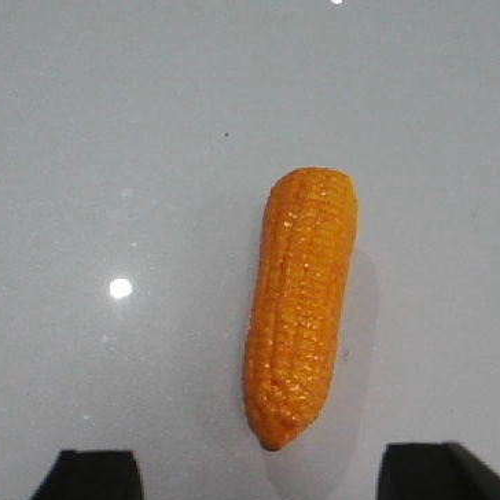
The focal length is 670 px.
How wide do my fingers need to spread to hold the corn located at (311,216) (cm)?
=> 3.7 centimetres
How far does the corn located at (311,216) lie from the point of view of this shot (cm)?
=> 29.8 centimetres
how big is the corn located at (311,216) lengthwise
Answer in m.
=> 0.129 metres
